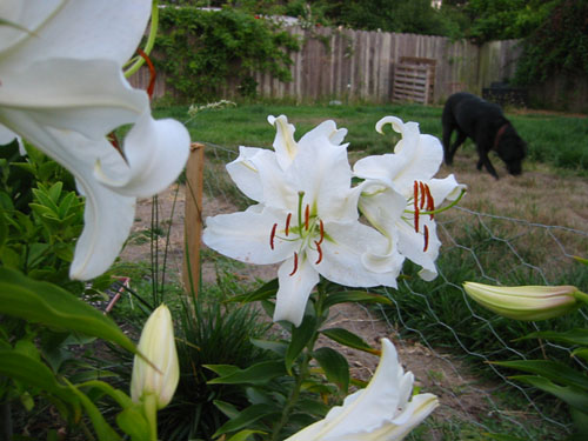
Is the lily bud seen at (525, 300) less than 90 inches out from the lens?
yes
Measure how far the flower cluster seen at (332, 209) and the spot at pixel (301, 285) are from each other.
about 3.4 inches
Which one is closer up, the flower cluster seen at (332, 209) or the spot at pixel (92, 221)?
the spot at pixel (92, 221)
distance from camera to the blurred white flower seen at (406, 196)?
about 40.1 inches
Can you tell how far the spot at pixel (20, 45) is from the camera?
about 28.2 inches
